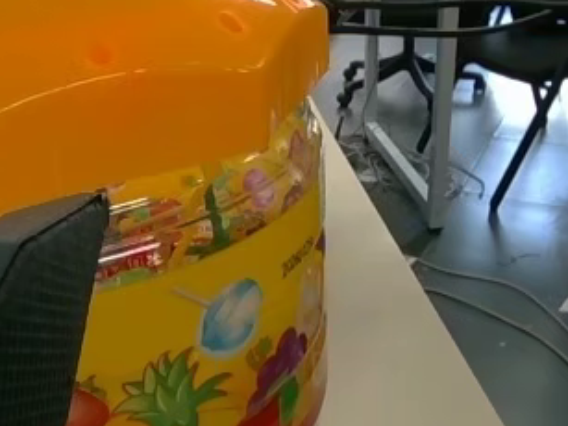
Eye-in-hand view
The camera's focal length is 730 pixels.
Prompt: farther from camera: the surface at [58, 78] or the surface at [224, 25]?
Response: surface at [224, 25]

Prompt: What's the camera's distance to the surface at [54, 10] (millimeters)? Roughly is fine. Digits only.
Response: 127

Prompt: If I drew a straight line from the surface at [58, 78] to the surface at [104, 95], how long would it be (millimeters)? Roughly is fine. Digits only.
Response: 8

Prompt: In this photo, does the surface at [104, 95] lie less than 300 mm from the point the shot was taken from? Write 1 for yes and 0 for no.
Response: 1

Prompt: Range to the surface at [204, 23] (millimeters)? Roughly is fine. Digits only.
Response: 139

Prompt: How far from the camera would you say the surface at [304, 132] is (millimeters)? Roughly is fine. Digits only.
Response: 178

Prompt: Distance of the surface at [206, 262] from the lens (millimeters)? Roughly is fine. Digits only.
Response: 144

